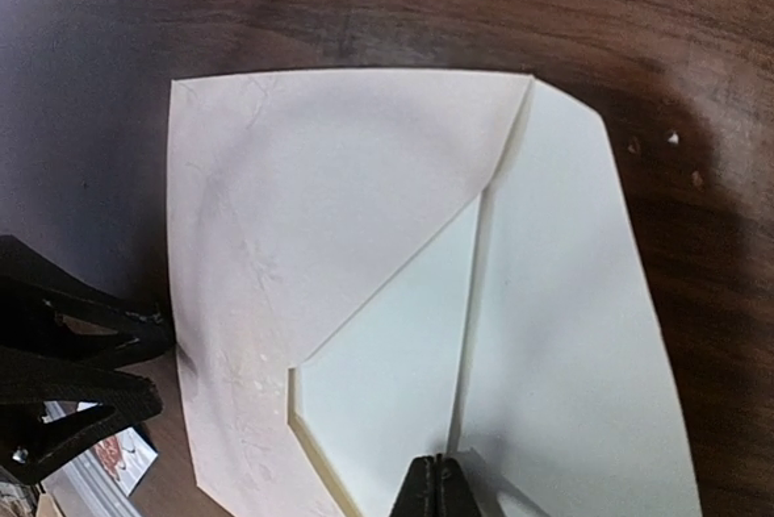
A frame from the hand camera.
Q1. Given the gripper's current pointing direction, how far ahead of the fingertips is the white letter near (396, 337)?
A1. 1.3 centimeters

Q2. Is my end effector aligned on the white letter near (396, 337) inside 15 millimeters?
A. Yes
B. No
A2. B

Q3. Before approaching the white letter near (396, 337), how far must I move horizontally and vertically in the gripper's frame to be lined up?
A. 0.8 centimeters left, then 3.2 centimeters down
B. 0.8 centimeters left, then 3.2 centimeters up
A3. B

